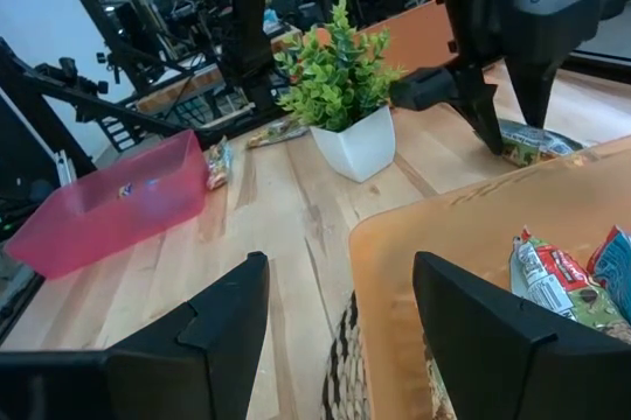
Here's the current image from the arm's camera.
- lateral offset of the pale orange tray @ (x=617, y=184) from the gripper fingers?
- 16.3 centimetres to the right to line up with the pale orange tray @ (x=617, y=184).
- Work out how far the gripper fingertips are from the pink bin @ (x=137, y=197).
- Roughly 43.0 centimetres.
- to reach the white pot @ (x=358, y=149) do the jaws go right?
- Yes
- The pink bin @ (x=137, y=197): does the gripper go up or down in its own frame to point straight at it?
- In the gripper's own frame, the vertical direction toward the pink bin @ (x=137, y=197) is down.
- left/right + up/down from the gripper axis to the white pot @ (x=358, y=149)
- The sideways and vertical offset from the gripper's axis to the white pot @ (x=358, y=149) is 3.5 centimetres to the right and 2.7 centimetres down.
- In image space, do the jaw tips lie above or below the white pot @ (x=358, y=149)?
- In the 2D image, the jaw tips are below the white pot @ (x=358, y=149).
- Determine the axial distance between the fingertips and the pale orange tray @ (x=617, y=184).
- The pale orange tray @ (x=617, y=184) is 11.0 centimetres ahead.
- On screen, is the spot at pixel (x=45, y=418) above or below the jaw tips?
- The spot at pixel (x=45, y=418) appears below the jaw tips in the picture.
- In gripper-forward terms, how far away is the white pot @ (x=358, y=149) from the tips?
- Looks like 29.0 centimetres.
